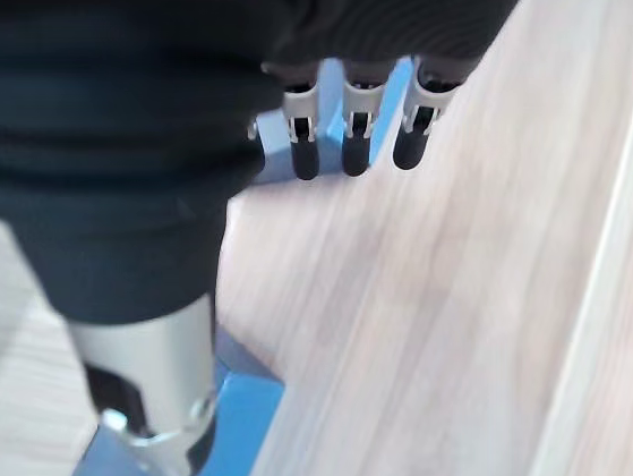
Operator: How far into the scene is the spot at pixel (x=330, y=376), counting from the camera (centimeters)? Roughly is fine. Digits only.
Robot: 26
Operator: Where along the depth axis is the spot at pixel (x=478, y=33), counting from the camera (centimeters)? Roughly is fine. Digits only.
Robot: 8
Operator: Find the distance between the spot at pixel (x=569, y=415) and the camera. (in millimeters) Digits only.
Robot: 187
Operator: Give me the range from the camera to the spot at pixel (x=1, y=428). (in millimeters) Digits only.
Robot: 323
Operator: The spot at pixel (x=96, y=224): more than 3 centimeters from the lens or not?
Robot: Yep
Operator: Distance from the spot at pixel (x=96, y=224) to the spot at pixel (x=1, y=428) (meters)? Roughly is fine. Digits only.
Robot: 0.44
